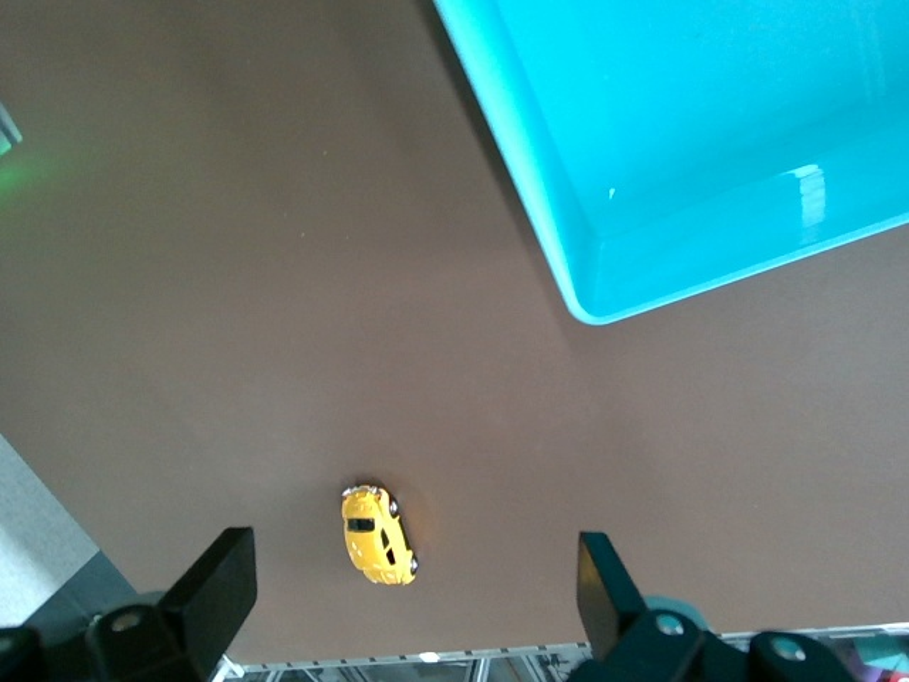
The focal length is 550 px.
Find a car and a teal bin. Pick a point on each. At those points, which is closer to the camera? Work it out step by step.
Car: at (379, 550), depth: about 46.4 cm
Teal bin: at (692, 148), depth: about 30.5 cm
Compare the depths: 30.5 < 46.4
Answer: teal bin
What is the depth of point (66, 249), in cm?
44.2
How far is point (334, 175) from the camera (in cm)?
36.0
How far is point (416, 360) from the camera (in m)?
0.41
